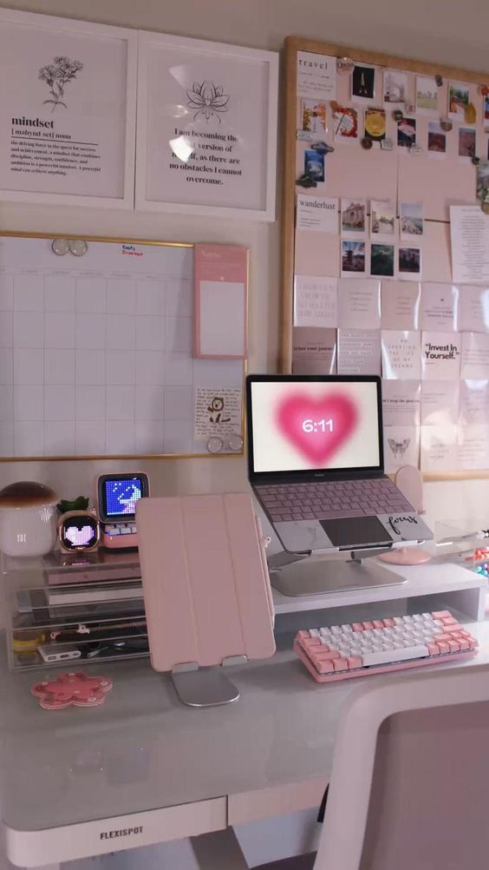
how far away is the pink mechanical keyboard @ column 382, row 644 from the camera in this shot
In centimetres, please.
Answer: 189.7cm
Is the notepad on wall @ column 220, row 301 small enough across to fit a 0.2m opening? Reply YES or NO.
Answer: YES
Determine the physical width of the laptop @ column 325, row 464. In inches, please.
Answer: 10.5in
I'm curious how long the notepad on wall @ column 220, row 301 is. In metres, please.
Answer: 0.220m
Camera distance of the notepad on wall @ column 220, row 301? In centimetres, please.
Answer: 222.4cm
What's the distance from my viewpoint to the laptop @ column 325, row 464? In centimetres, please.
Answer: 219.8cm
